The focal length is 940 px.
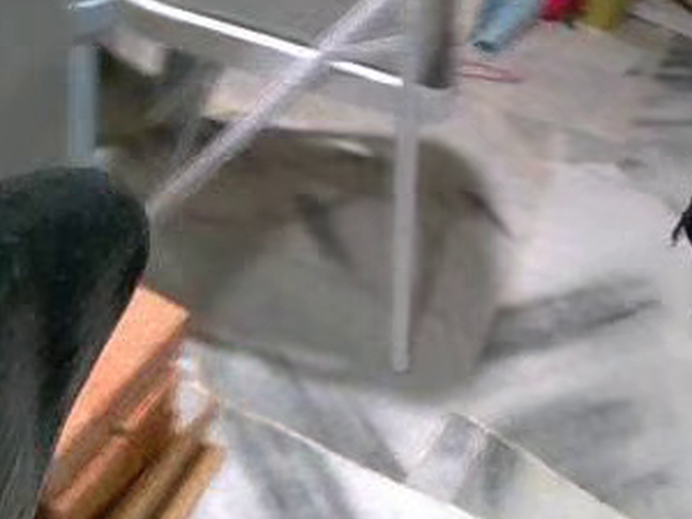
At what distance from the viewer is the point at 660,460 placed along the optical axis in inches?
46.36

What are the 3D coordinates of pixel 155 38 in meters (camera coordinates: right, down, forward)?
(-0.195, -0.226, 0.925)

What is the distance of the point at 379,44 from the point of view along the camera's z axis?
89.6cm

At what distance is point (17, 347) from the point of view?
75 millimetres

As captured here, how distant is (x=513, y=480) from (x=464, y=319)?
0.25 meters

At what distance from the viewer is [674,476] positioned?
116.5 centimetres

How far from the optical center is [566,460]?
1.14 meters

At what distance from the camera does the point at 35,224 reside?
0.262ft

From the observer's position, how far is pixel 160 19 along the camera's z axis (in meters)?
0.91

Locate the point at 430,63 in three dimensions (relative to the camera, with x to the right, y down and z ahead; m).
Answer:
(0.089, -0.210, 0.976)

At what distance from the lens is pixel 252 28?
3.013ft

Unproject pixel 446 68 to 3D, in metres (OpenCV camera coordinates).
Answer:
(0.108, -0.208, 0.988)

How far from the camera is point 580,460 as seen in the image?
1.15 metres
